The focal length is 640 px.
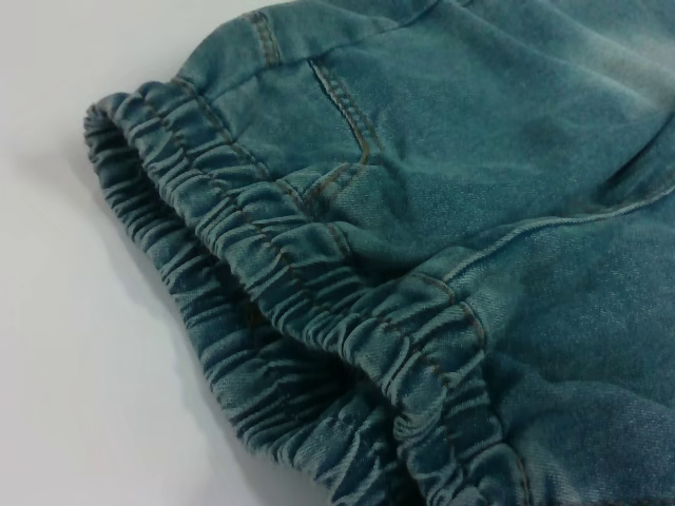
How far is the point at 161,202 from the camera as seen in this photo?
22.6cm

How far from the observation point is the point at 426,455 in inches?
7.31

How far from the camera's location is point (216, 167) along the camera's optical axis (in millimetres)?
232

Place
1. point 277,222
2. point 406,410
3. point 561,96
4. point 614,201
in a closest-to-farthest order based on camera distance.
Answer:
point 406,410, point 277,222, point 614,201, point 561,96

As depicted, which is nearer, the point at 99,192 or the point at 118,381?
the point at 118,381

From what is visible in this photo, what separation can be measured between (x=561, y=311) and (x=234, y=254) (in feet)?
0.405

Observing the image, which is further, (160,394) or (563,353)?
(563,353)

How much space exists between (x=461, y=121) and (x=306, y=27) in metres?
0.086

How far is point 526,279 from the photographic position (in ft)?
0.788

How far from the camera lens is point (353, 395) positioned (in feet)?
0.637

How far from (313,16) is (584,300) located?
18.1 centimetres

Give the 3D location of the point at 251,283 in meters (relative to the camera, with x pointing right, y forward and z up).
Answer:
(-0.024, 0.195, -0.008)

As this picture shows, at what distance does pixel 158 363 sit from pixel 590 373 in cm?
14.7

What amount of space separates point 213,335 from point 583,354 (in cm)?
13.0

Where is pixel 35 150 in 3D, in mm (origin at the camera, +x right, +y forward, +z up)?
(-110, 241, 39)

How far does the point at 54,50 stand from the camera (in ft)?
0.906

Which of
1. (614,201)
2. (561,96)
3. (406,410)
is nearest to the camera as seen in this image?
(406,410)

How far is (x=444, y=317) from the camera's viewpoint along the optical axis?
8.03 inches

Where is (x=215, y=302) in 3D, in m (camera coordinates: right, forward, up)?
(-0.037, 0.210, -0.015)

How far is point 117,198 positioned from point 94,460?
0.089 meters

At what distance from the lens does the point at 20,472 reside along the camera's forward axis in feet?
0.571

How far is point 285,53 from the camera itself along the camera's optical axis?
11.41 inches

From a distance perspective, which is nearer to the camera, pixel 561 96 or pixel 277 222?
pixel 277 222
